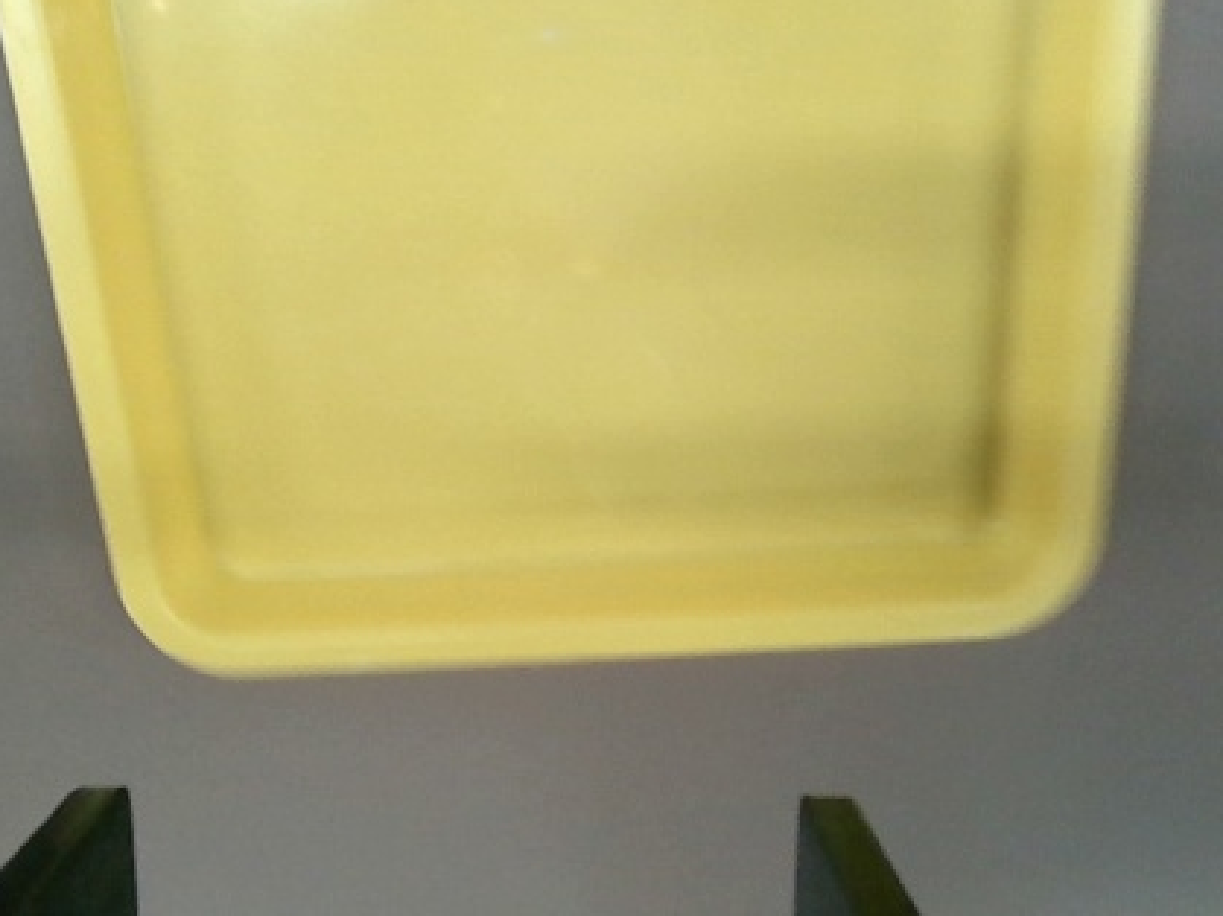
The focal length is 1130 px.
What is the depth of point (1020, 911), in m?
0.462
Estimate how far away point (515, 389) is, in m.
0.392
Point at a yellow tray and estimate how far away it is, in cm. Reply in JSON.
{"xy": [591, 220], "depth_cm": 37.2}
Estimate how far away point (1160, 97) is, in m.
0.356
